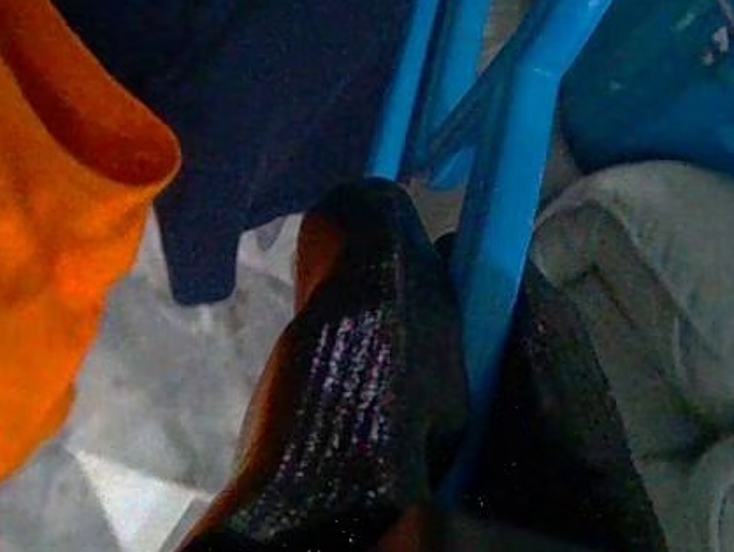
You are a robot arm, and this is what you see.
Please report the distance between the lens and point column 594, row 231. Use m. Answer in a sentence. Answer: Seen from the camera, point column 594, row 231 lies at a depth of 0.51 m.
Roughly how far is point column 501, row 266 from point column 638, row 220 in the actual scene, in m? Answer in a sentence. Answer: As the crow flies, point column 501, row 266 to point column 638, row 220 is 0.46 m.
From the camera's viewpoint, is point column 392, row 320 closer in than point column 638, row 220? (Y/N) Answer: Y.
Distance of point column 411, row 320 from the lens, in m? Answer in a sentence. Answer: Seen from the camera, point column 411, row 320 lies at a depth of 0.06 m.
How much distance separates the camera from point column 501, row 266, in m? Answer in a sentence. Answer: Relative to the camera, point column 501, row 266 sits at a depth of 0.07 m.
For this image, determine the depth of point column 487, row 355. Use m. Answer in a sentence. Answer: Point column 487, row 355 has a depth from the camera of 0.07 m.
depth from camera for point column 641, row 336
Use m. Answer in a sentence. Answer: Point column 641, row 336 appears at a camera distance of 0.45 m.
